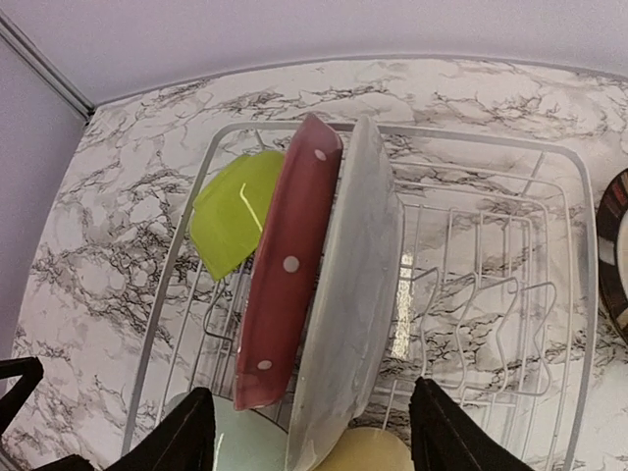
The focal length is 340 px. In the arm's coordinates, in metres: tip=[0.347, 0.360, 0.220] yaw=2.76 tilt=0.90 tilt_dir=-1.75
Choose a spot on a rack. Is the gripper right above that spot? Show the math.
Rack: at (496, 311)
Where the gripper would land: (311, 403)
Offset right in the picture ≈ 0.124 m
Offset up in the picture ≈ 0.053 m
Picture right, in the arm's axes = (cos(yaw), sin(yaw)) = (cos(2.76), sin(2.76)) = (-0.928, 0.372)
Picture up, in the arm's axes = (-sin(yaw), cos(yaw)) = (-0.372, -0.928)
Move = offset right × picture right + offset up × picture up = 0.124 × (-0.928, 0.372) + 0.053 × (-0.372, -0.928) = (-0.135, -0.003) m
Goal = tip + move = (0.347, 0.360) + (-0.135, -0.003) = (0.212, 0.357) m
Length of the move = √((-0.135)² + (-0.003)²) = 0.135 m
Lined up (within 0.02 m)? 0.135 ≥ 0.02, so no
